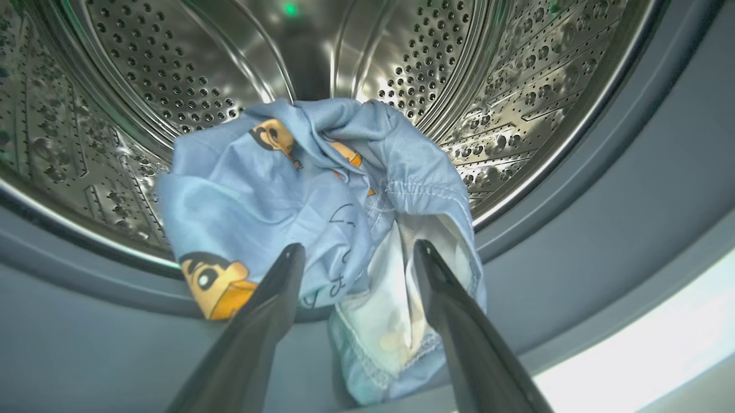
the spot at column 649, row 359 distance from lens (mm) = 122
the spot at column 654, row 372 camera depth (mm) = 128
